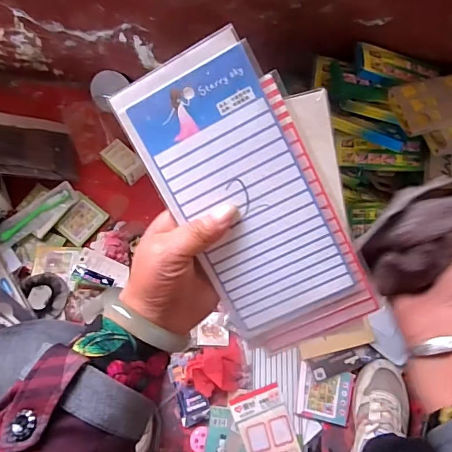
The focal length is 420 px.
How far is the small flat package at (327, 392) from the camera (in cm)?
75.3
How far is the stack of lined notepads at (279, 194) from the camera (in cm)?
29.9
